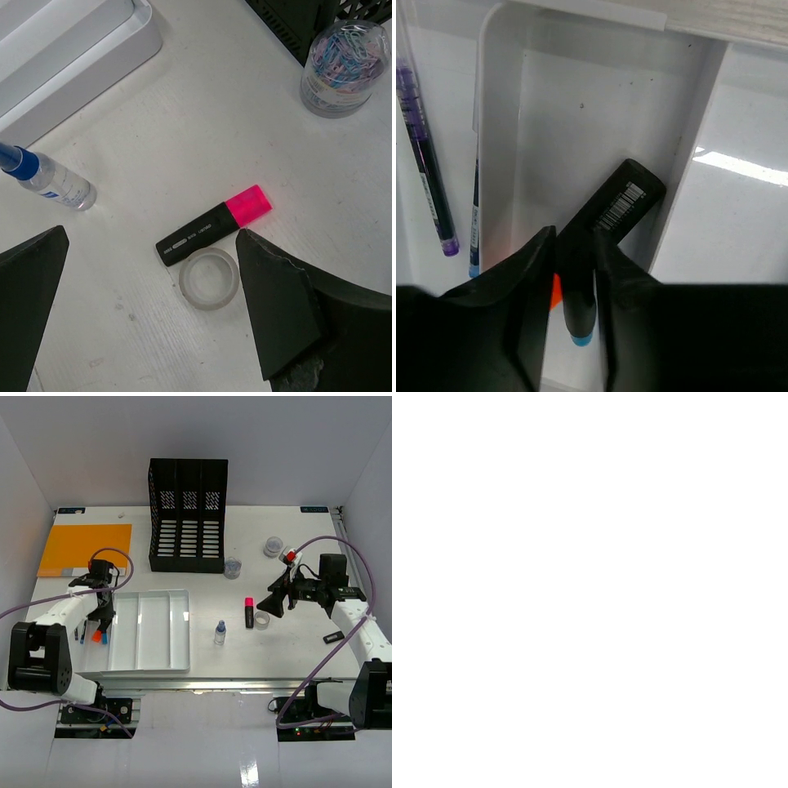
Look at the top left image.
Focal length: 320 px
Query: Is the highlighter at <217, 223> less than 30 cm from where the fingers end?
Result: Yep.
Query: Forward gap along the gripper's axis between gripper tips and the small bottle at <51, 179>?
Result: 9.2 cm.
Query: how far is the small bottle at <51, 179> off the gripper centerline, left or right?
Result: Left 8.5 cm.
